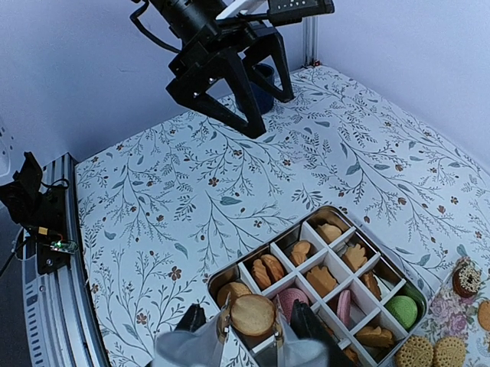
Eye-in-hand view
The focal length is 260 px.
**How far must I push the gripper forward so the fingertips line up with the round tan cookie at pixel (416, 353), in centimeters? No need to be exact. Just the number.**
4

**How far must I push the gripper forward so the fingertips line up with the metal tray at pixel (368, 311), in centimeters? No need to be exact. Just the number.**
9

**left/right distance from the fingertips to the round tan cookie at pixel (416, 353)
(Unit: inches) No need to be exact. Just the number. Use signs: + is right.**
7

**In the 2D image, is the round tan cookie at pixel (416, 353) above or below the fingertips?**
Below

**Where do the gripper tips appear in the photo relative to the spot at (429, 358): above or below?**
Above

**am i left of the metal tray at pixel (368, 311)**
Yes

